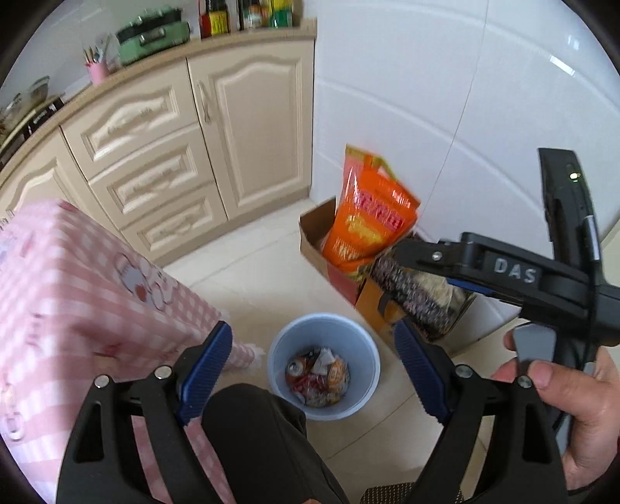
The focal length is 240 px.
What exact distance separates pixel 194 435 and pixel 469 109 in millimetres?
674

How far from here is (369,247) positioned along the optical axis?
0.720 m

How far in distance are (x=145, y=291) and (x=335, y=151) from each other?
770 millimetres

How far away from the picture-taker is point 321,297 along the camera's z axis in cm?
86.1

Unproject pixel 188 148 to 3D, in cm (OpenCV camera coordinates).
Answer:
(-38.5, -34.4, 61.2)

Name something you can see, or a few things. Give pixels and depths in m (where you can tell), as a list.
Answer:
- cardboard box (315, 237): 0.902 m
- cabinets (163, 155): 0.574 m
- orange bag (367, 217): 0.697 m
- pink checked cloth (78, 302)
- blue bin (325, 341): 0.654 m

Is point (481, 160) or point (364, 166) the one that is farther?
point (364, 166)

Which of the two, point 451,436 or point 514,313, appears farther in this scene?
point 514,313

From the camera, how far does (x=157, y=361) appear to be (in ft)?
0.523

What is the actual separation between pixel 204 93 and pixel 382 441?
117.9 cm

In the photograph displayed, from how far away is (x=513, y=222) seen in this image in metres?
0.376

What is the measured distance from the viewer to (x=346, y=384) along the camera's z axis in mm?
633

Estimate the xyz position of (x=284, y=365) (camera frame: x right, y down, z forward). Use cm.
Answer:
(-7.5, 28.4, 59.6)

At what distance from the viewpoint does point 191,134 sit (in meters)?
0.586

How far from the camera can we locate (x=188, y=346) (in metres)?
0.194

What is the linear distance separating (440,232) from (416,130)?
27.8cm

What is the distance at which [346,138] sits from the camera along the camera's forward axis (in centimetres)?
71.6

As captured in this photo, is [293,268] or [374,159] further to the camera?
[293,268]
